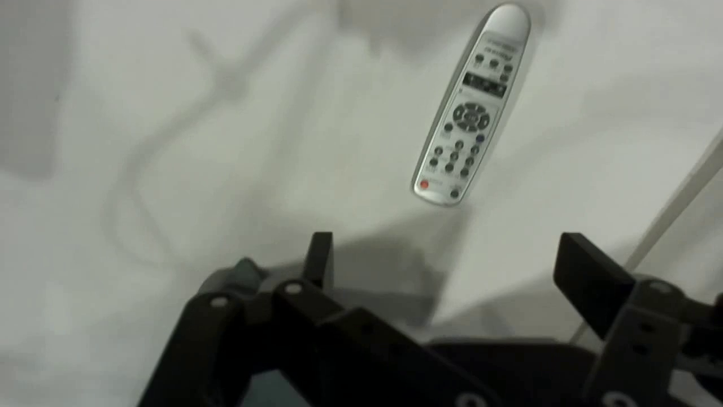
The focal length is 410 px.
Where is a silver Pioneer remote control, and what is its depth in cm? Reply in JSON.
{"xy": [463, 129], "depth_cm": 35.3}
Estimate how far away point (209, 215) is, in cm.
38.2
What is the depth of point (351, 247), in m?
0.39
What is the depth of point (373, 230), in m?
0.39
